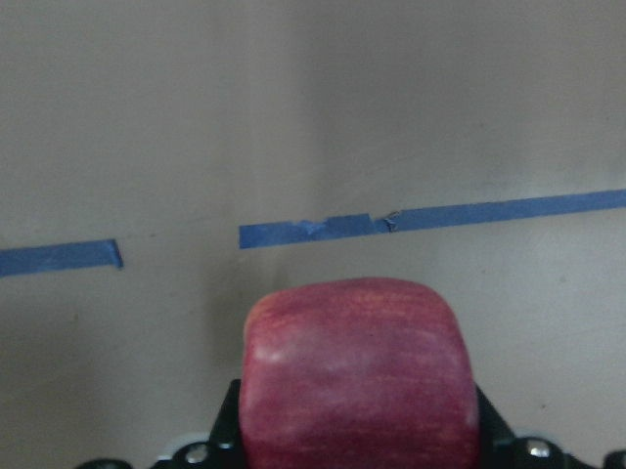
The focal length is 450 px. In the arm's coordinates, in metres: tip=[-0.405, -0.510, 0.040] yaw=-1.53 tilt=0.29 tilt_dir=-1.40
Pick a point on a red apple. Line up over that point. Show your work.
Red apple: pixel (357, 381)
Where the gripper would land: (350, 398)
Offset right in the image ≈ -0.007 m
Offset up in the image ≈ 0.016 m
Image right, in the arm's axes = (cos(yaw), sin(yaw)) = (cos(-1.53), sin(-1.53)) = (0.041, -0.999)
Image up, in the arm's axes = (-sin(yaw), cos(yaw)) = (0.999, 0.041)
Move = offset right × image right + offset up × image up = -0.007 × (0.041, -0.999) + 0.016 × (0.999, 0.041) = (0.016, 0.008) m
New position = tip + move = (-0.405, -0.510) + (0.016, 0.008) = (-0.389, -0.502) m
Length of the move = √(0.016² + 0.008²) = 0.018 m
Lined up to begin with (within 0.02 m)? 0.018 < 0.02, so yes
